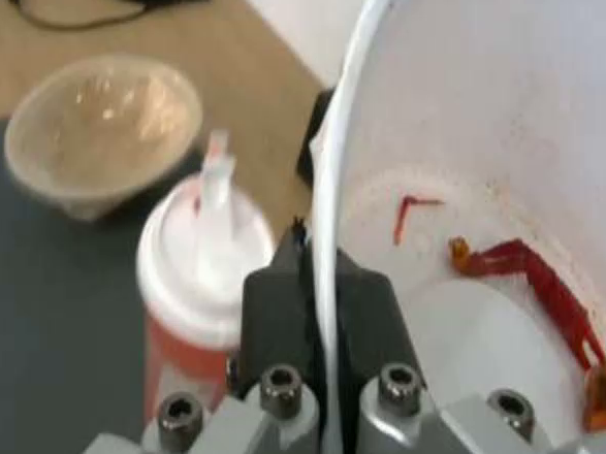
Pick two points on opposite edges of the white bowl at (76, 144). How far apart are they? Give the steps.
True size: about 20.9 cm
Endpoints: (17, 183), (184, 76)
Apparent size = sqrt((184 - 17)^2 + (183 - 76)^2) = 198 px
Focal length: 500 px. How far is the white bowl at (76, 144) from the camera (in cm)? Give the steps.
Depth = focal length * true size / apparent size = 500 * 20.9 / 198 = 52.8 cm
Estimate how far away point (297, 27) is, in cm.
80.9
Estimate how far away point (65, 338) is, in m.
0.45
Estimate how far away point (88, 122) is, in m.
0.55
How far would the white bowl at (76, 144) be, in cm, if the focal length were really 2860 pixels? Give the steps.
Depth = focal length * true size / apparent size = 2860 * 20.9 / 198 = 301.9 cm
